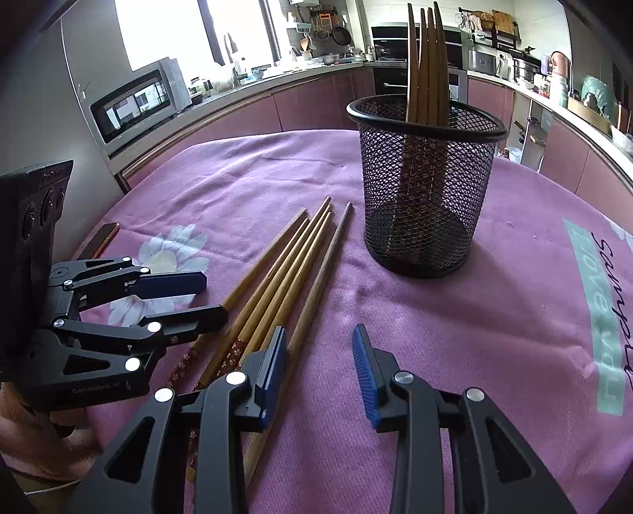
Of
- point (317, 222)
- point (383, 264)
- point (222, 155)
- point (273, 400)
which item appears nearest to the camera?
point (273, 400)

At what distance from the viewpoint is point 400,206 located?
0.386ft

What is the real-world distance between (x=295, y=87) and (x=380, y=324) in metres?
1.233

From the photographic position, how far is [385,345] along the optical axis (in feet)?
0.399

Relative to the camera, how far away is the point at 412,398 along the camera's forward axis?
66 mm

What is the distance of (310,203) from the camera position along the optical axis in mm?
214

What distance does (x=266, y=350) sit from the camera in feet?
0.321

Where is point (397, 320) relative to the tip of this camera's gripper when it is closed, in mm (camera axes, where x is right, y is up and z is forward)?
(43, 11, 0)

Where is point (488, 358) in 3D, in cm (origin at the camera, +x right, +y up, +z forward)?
(9.2, -4.6, 10.2)

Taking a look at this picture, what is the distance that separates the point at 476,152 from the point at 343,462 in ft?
0.501

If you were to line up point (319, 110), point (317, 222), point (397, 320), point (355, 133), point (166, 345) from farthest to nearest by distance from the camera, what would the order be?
point (319, 110), point (355, 133), point (317, 222), point (397, 320), point (166, 345)

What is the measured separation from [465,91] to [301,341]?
2.242 metres

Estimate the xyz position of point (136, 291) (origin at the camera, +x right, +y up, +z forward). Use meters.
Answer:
(-0.125, -0.012, 0.132)

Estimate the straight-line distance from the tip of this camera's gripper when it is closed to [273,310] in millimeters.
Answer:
34

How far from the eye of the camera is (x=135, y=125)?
51.5cm

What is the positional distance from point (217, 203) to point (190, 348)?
0.554ft

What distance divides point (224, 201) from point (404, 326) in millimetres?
220

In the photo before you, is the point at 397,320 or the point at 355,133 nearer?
the point at 397,320

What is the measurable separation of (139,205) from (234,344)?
0.340 meters

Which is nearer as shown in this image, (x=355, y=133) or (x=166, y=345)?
(x=166, y=345)

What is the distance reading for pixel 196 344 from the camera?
0.138 m

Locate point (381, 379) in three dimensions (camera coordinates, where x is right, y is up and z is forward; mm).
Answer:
(22, -37, 77)

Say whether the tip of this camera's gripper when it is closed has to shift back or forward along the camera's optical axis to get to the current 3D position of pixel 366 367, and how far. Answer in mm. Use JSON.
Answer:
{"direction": "back", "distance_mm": 44}

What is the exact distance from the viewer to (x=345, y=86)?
1.393 m

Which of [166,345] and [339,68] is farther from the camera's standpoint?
[339,68]

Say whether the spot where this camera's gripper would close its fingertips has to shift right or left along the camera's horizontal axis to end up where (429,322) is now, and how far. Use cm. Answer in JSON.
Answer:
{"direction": "right", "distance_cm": 6.1}

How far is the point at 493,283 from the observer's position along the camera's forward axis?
0.427 ft
